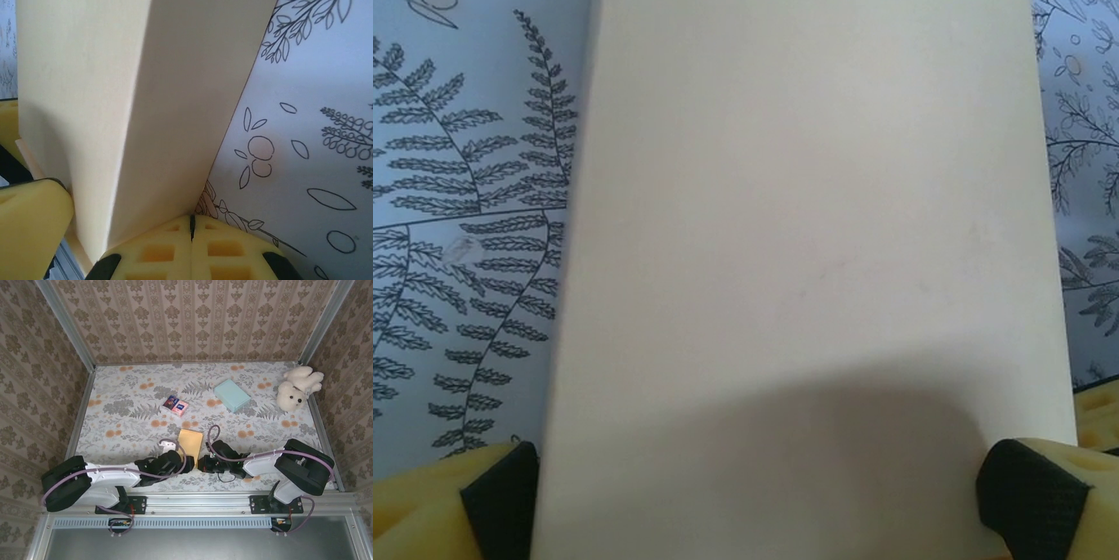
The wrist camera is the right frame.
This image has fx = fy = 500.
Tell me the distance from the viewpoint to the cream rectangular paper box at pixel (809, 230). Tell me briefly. The depth is 10.0 centimetres.
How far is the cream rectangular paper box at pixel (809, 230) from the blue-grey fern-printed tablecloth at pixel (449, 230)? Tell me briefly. Roughly 7.2 centimetres in a straight line.
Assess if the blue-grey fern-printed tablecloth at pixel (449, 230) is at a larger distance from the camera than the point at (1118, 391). no
